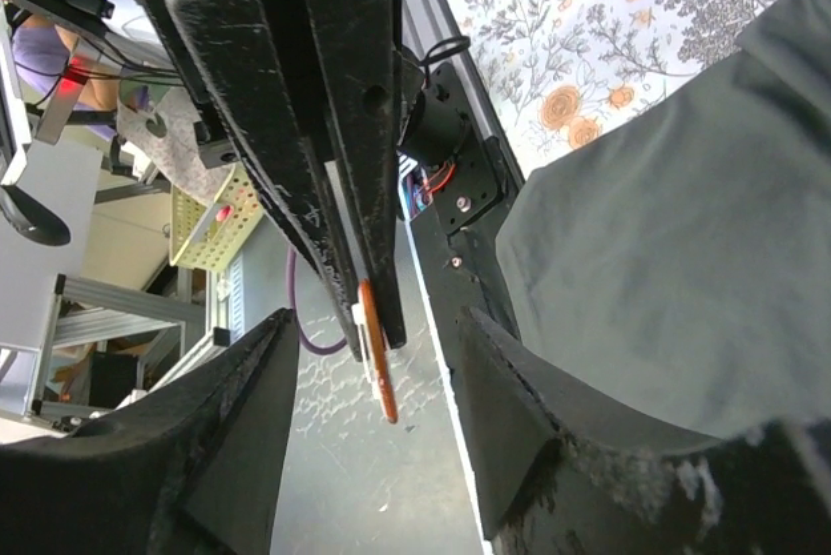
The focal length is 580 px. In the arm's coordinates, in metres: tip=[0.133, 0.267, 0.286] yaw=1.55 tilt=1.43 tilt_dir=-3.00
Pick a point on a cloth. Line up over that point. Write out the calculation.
Cloth: at (717, 248)
Where the gripper would land: (767, 428)
Gap right in the image ≈ 0.002 m
Gap up in the image ≈ 0.108 m
Image right, in the arm's axes = (cos(yaw), sin(yaw)) = (cos(1.55), sin(1.55)) = (0.021, 1.000)
Image up, in the arm's axes = (-sin(yaw), cos(yaw)) = (-1.000, 0.021)
Move = gap right × image right + gap up × image up = 0.002 × (0.021, 1.000) + 0.108 × (-1.000, 0.021) = (-0.108, 0.004) m
Goal = tip + move = (0.133, 0.267) + (-0.108, 0.004) = (0.025, 0.271) m
Distance to move = √((-0.108)² + 0.004²) = 0.108 m
Lined up to begin with (within 0.02 m)? 0.108 ≥ 0.02, so no
